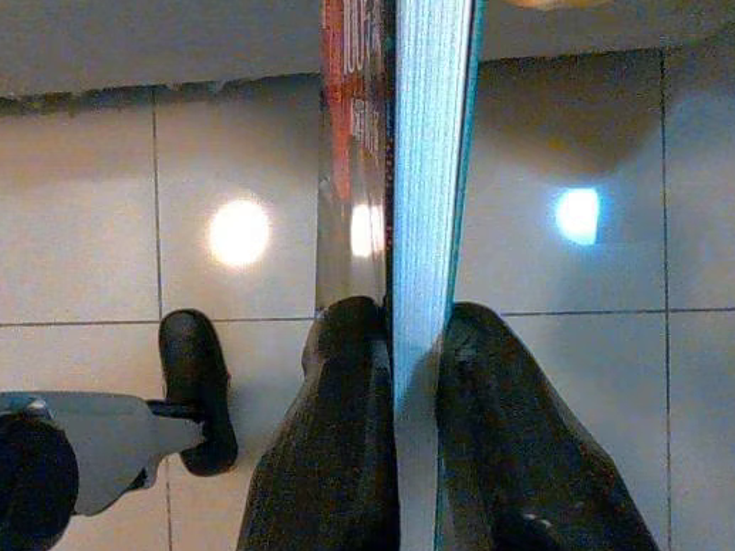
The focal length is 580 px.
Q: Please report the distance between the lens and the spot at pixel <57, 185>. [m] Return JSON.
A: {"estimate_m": 0.674}
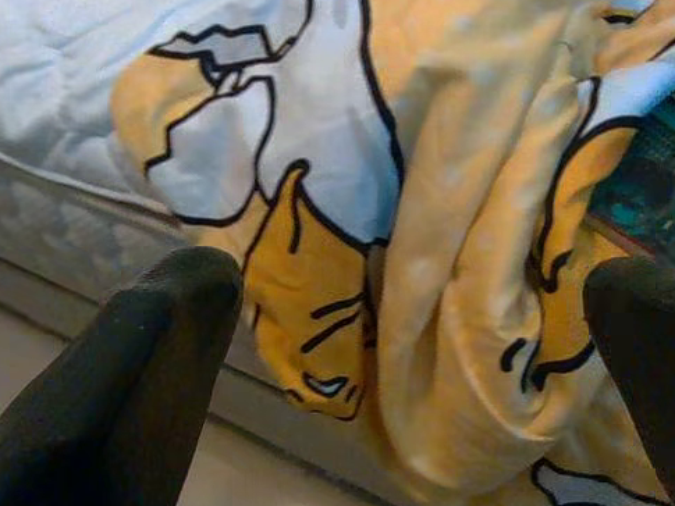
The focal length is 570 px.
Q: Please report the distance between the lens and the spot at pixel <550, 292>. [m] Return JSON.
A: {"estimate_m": 0.252}
